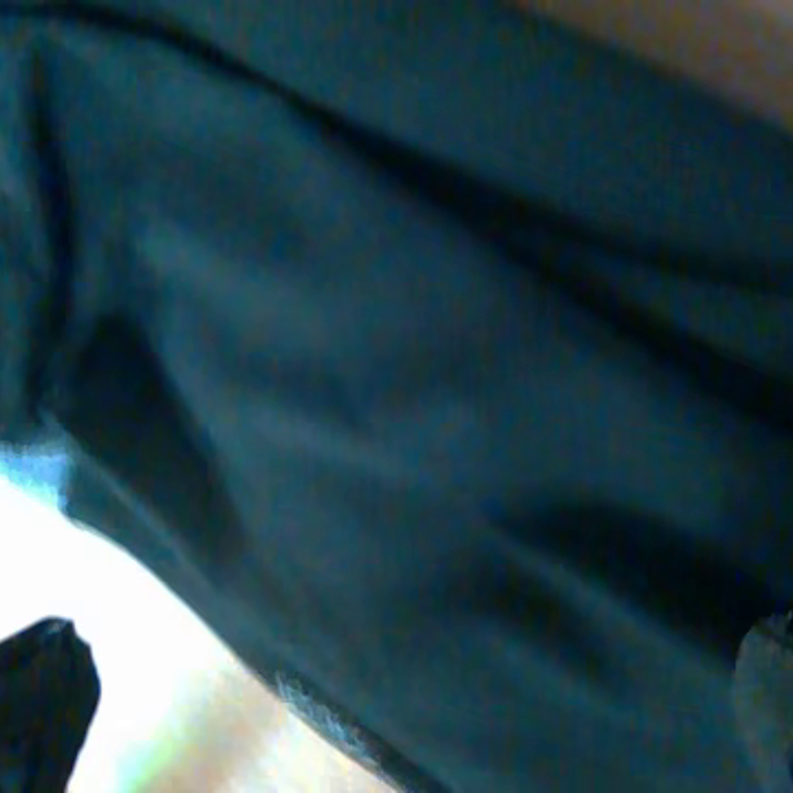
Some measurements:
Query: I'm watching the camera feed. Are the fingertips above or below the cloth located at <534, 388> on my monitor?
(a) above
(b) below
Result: (b) below
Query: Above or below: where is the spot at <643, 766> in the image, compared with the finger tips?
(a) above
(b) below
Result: (b) below
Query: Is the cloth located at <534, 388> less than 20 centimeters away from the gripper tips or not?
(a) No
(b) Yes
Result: (b) Yes
